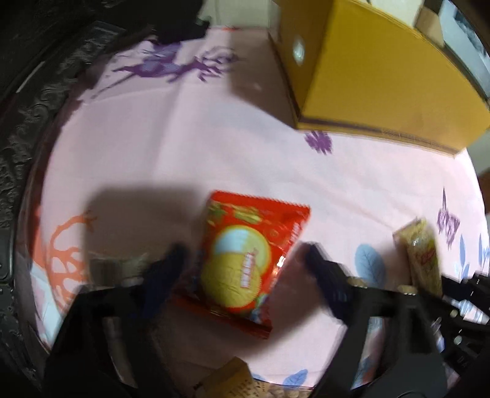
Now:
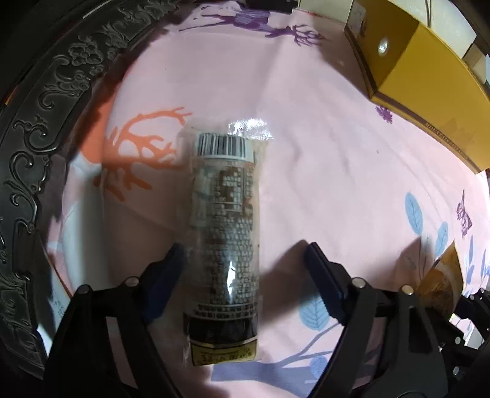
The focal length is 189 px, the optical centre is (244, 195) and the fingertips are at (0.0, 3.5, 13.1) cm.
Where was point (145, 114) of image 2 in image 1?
[62, 224]
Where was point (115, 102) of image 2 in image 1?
[42, 210]
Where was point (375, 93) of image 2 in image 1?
[299, 119]
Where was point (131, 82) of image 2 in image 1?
[49, 183]
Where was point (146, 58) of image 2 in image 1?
[59, 149]
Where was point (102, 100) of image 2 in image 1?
[37, 202]
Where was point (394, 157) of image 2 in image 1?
[335, 205]
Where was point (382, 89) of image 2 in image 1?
[308, 111]
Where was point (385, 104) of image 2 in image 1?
[317, 127]
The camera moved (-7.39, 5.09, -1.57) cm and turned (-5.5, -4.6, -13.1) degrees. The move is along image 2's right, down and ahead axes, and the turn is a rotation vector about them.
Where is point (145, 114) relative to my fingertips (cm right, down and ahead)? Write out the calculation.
In image 1: (62, 224)
Lens distortion: too large to triangulate
Depth by eye ~ 14.5 cm
Right of the camera ~ -9.1 cm
Down from the camera ~ -7.4 cm
Offset = (right, down, depth) - fingertips = (-9.1, -7.4, 14.5) - (0.0, 3.5, 13.1) = (-9.1, -10.9, 1.4) cm
Is that point where the fingertips would close? no
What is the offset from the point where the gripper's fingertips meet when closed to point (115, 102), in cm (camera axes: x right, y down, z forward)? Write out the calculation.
In image 1: (42, 210)
Lens distortion: too large to triangulate
Depth by eye ~ 14.3 cm
Right of the camera ~ -13.3 cm
Down from the camera ~ -9.6 cm
Offset = (right, down, depth) - fingertips = (-13.3, -9.6, 14.3) - (0.0, 3.5, 13.1) = (-13.3, -13.1, 1.2) cm
Is that point where the fingertips would close? no
